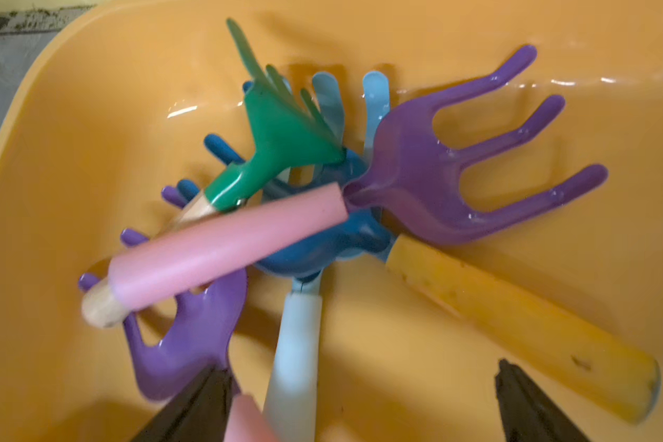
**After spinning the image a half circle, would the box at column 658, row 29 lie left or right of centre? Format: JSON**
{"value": "left"}

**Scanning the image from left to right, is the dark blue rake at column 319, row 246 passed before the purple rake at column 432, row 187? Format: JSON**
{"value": "yes"}

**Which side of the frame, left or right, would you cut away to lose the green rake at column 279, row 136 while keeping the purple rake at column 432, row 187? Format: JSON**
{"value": "left"}

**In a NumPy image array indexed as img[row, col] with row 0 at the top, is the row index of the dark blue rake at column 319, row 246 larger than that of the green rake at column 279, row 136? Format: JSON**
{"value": "yes"}

